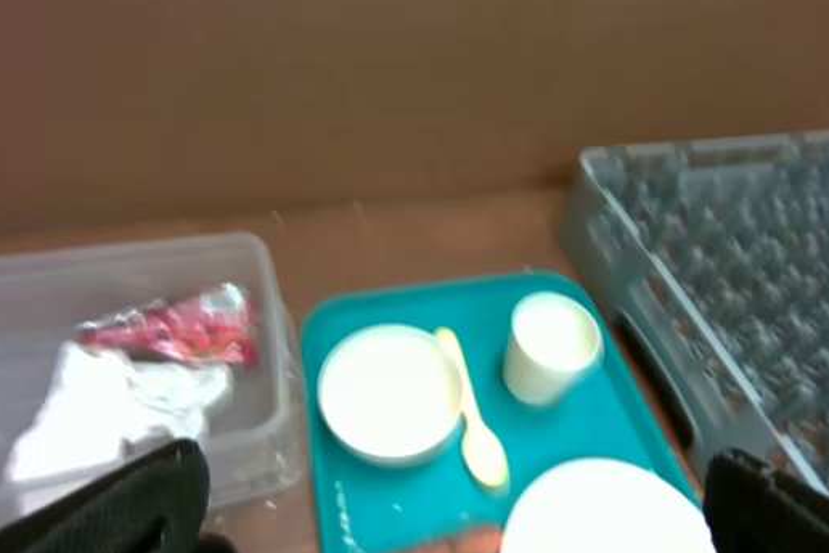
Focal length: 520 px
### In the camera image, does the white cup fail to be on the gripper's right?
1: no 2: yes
1: no

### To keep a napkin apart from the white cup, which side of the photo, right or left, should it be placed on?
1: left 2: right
1: left

